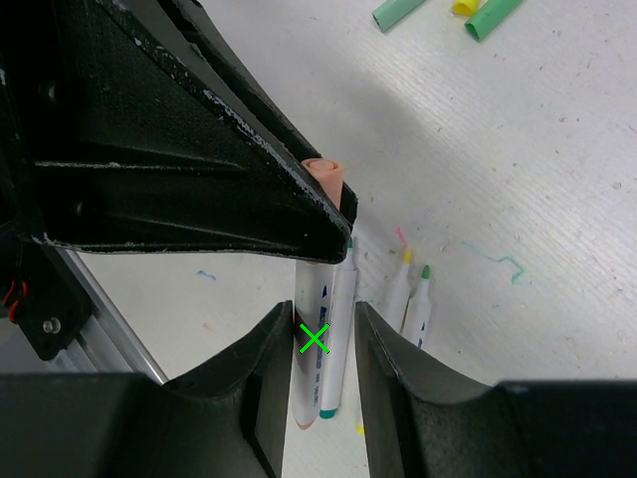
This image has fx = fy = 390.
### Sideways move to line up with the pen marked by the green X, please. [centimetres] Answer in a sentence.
Laterally, the pen marked by the green X lies away from the gripper tips by 0.3 cm left.

